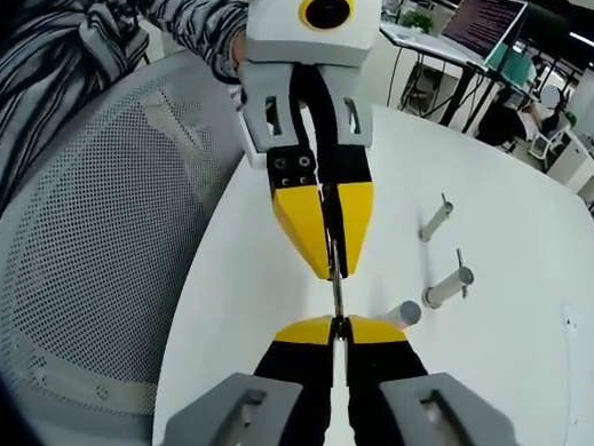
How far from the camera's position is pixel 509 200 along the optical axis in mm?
344

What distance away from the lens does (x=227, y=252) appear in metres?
0.244

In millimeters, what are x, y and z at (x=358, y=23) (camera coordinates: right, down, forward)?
(29, -106, 93)

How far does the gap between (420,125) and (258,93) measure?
46.0 centimetres

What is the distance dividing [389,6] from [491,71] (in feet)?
9.286

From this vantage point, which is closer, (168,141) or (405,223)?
(168,141)

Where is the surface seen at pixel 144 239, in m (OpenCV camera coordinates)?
(-0.151, 0.018, 0.206)

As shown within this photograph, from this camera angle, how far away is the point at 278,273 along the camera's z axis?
23.6 centimetres

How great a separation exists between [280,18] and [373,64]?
1930 millimetres

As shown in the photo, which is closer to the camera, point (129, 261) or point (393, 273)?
point (129, 261)

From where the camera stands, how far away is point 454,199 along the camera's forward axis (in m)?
0.323

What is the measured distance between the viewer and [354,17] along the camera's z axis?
89mm

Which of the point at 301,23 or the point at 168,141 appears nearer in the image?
the point at 301,23

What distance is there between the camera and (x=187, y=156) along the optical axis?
0.829ft

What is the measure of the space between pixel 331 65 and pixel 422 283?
0.765ft

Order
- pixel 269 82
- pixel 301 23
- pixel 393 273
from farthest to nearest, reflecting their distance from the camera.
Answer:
pixel 393 273 → pixel 269 82 → pixel 301 23

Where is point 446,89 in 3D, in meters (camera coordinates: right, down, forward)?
(1.246, -1.136, 1.543)

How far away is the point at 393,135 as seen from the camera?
1.325 feet

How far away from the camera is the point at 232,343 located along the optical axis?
0.629ft

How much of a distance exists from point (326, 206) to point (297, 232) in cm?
2.5

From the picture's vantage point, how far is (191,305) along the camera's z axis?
0.207m

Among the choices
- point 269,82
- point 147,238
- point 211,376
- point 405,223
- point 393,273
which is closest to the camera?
point 269,82

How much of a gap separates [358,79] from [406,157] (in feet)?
0.920
